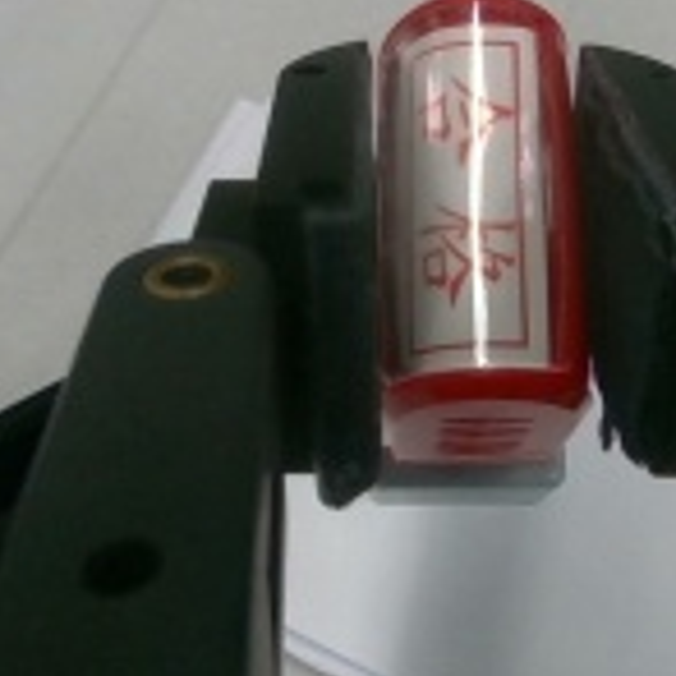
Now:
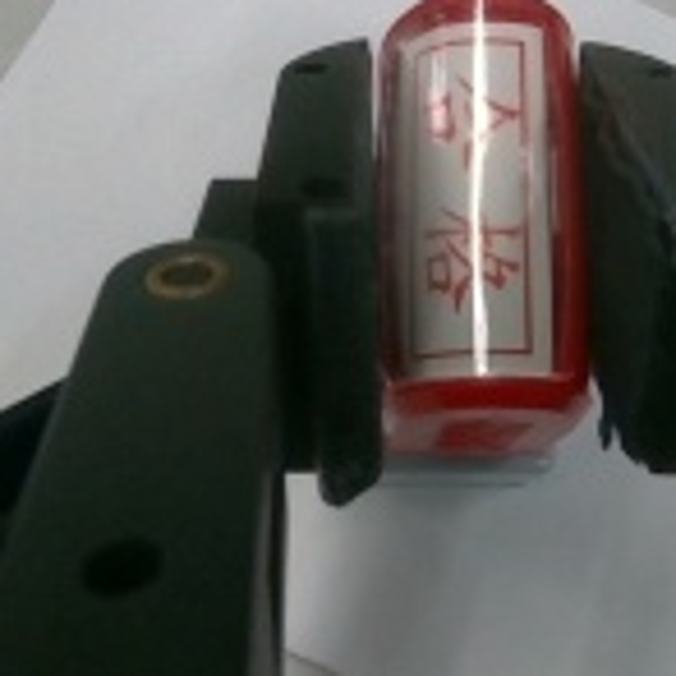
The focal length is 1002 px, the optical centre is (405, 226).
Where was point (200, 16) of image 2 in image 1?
hidden
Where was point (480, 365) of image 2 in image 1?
moved
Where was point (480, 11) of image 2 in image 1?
moved
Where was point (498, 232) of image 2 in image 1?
moved
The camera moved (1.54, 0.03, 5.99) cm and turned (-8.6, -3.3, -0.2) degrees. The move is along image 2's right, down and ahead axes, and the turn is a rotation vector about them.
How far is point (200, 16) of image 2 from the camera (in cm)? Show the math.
Same point in image 1: hidden, so can't triangulate
Estimated depth ≈ 15.2 cm
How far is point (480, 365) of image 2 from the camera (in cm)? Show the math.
Same point in image 1: it moved, so can't triangulate
Estimated depth ≈ 9.6 cm
